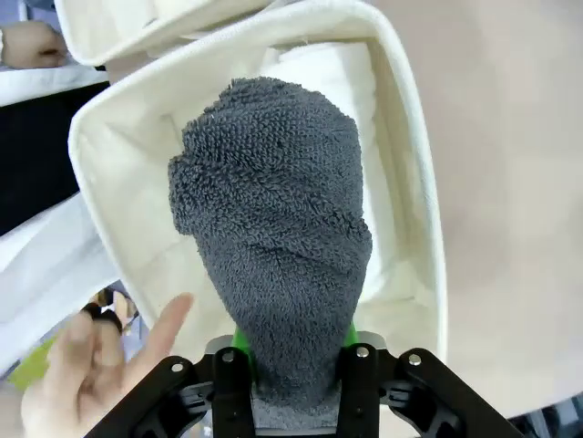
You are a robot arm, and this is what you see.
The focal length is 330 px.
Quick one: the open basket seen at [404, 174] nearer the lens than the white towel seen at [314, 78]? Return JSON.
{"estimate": false}
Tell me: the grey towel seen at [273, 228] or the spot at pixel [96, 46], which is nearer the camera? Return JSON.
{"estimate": "grey towel seen at [273, 228]"}
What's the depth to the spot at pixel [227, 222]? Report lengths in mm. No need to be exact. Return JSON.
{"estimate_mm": 97}
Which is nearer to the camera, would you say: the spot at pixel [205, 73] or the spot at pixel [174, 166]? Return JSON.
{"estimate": "spot at pixel [174, 166]"}
